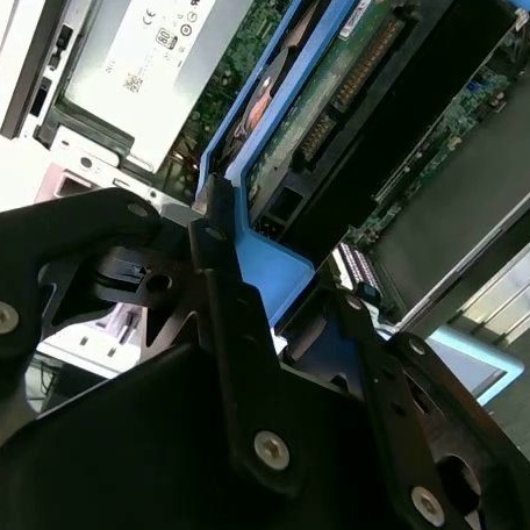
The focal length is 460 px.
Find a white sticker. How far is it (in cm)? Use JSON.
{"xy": [164, 18], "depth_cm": 27.3}
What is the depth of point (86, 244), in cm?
9.2
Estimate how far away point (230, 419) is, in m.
0.066
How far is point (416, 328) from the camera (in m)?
0.377
